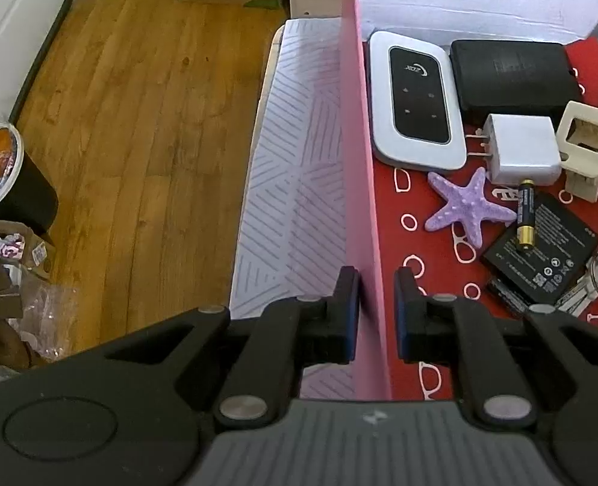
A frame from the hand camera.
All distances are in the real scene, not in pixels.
| line length the spot at pixel (97, 268) to the spot at pixel (291, 379) | 41in |
| the spot at pixel (314, 211) camera range | 9in |
| farthest of the spot at pixel (385, 25) and the spot at pixel (97, 268) | the spot at pixel (97, 268) |
| the spot at pixel (557, 183) camera distance | 9in |
| range to the spot at pixel (562, 296) | 8in |
| the spot at pixel (291, 379) distance from viewpoint | 3in |
| spatial distance the spot at pixel (557, 183) to the spot at pixel (385, 25) | 6in |
| the spot at pixel (562, 296) / the spot at pixel (564, 401) distance | 7in |
